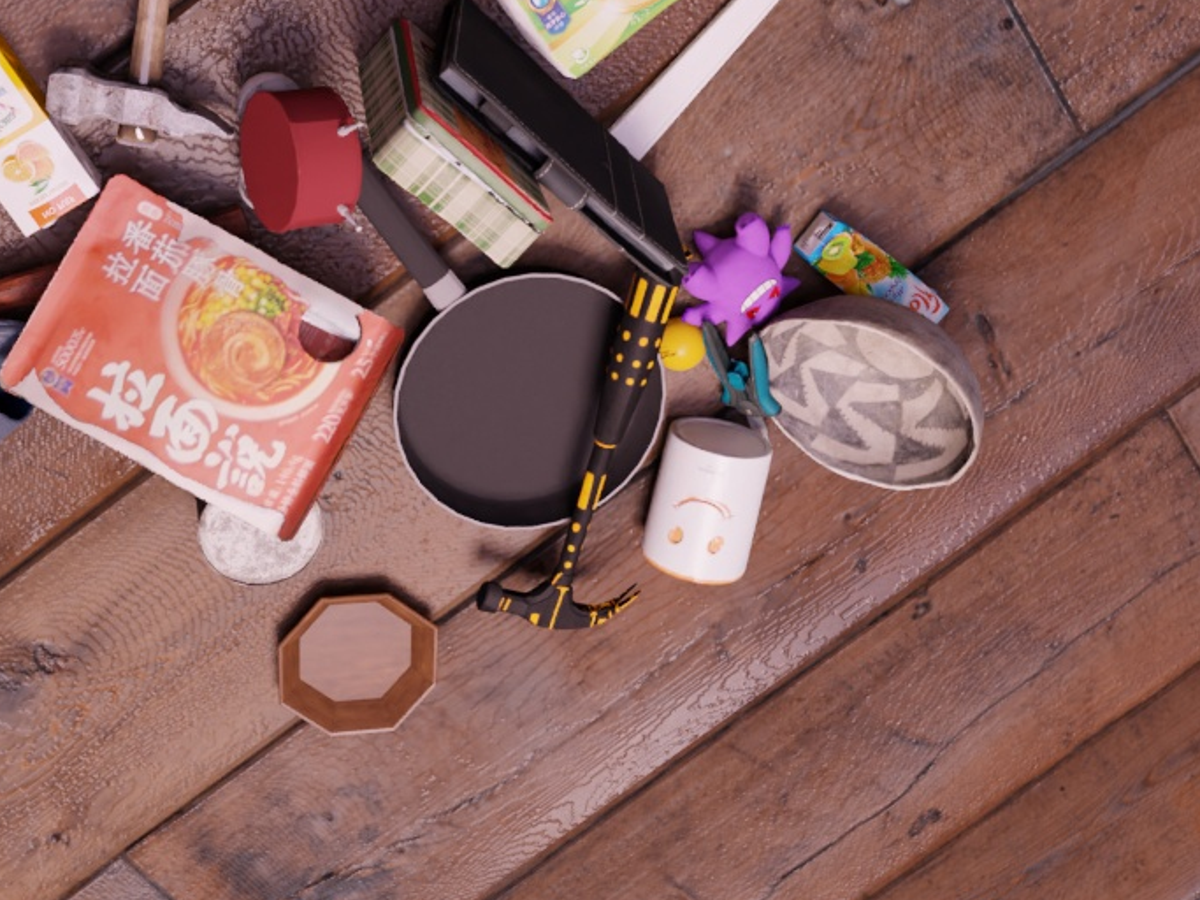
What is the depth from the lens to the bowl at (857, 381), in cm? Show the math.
Edge pixels: (770, 392), (980, 392)
True size across the view ≈ 15.6 cm
Size in pixels = 980 − 770 = 210 px
Focal length ≈ 1610 px
Distance from the camera = focal length × true size / size in pixels = 1610 × 15.6 / 210 = 119.6 cm
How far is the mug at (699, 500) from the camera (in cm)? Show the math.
Edge pixels: (724, 418), (687, 581)
True size across the view ≈ 12.8 cm
Size in pixels = √((724 − 687)² + (581 − 418)²) = 167 px
Distance from the camera = focal length × true size / size in pixels = 1610 × 12.8 / 167 = 123.4 cm
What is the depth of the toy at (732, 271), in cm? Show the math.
Edge pixels: (739, 216), (739, 341)
True size across the view ≈ 9.2 cm
Size in pixels = 341 − 216 = 125 px
Distance from the camera = focal length × true size / size in pixels = 1610 × 9.2 / 125 = 118.5 cm
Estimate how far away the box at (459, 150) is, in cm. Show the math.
Edge pixels: (364, 51), (518, 260)
True size across the view ≈ 16.6 cm
Size in pixels = √((518 − 364)² + (260 − 51)²) = 260 px
Distance from the camera = focal length × true size / size in pixels = 1610 × 16.6 / 260 = 102.8 cm
